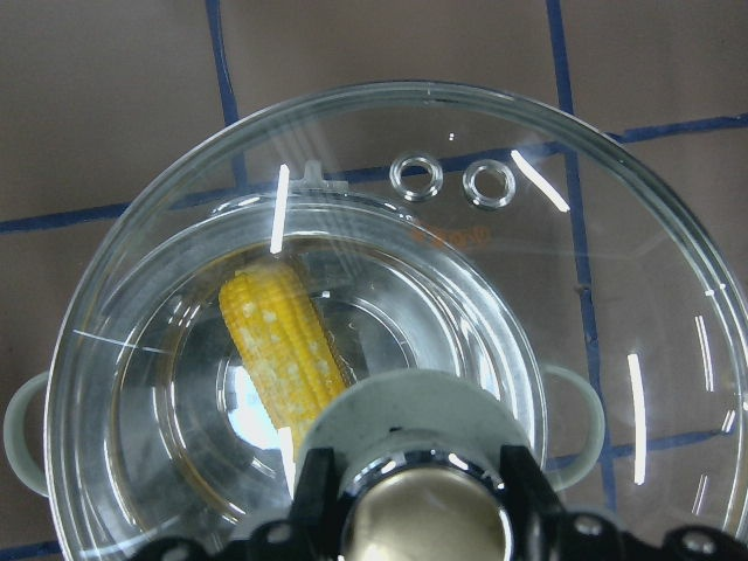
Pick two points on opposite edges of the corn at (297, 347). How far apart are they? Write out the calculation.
Real size ≈ 4.9 cm
Edge pixels: (248, 371), (326, 334)
Size in pixels = sqrt((326 - 248)^2 + (371 - 334)^2) = 86 px
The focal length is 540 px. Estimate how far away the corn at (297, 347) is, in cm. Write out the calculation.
Depth = focal length * real size / size in pixels = 540 * 4.9 / 86 = 30.8 cm
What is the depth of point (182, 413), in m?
0.280
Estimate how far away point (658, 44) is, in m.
0.397
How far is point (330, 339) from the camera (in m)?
0.334
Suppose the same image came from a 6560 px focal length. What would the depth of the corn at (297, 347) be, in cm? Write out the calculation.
Depth = focal length * real size / size in pixels = 6560 * 4.9 / 86 = 373.8 cm
